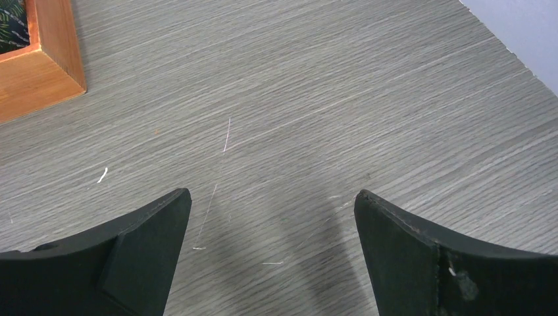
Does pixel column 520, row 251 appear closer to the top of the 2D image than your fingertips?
No.
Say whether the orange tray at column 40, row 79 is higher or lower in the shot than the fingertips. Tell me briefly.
In the shot, the orange tray at column 40, row 79 appears higher than the fingertips.
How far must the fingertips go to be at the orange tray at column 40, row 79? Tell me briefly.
The orange tray at column 40, row 79 sits 7.6 in from the gripper's fingertips.
